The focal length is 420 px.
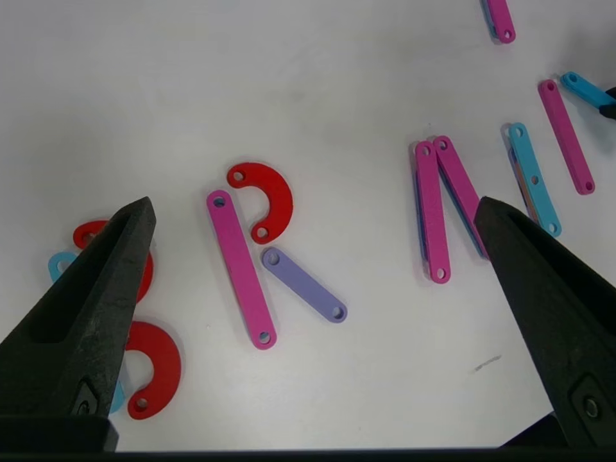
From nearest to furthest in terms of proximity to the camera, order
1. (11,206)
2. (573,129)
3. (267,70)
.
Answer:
(11,206)
(267,70)
(573,129)

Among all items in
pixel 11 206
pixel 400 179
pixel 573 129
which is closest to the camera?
pixel 11 206

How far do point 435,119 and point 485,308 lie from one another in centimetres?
18.6

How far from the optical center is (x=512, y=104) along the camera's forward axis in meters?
0.434

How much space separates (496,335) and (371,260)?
14.6 cm

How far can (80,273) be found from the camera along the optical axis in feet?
0.294

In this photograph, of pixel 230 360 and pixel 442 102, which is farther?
pixel 442 102

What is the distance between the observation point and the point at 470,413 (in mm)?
384

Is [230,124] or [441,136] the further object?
[441,136]

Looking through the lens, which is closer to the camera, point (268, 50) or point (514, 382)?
point (268, 50)

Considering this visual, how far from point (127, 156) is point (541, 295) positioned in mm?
304

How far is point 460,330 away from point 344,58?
0.895 feet

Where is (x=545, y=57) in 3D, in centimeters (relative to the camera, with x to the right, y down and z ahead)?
(25.4, -18.7, 45.4)

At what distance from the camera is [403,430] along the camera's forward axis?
14.29 inches

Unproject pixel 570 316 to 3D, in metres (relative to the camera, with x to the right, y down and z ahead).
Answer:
(0.054, 0.018, 0.088)

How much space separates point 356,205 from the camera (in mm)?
371

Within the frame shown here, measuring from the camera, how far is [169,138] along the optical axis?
0.329 m

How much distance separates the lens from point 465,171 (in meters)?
0.395

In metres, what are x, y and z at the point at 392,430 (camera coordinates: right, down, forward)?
(0.072, 0.172, 0.360)

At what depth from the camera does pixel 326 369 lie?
348 mm

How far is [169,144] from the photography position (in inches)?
12.94

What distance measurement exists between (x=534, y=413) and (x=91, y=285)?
0.441 meters

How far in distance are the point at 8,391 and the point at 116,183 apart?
27.5 cm
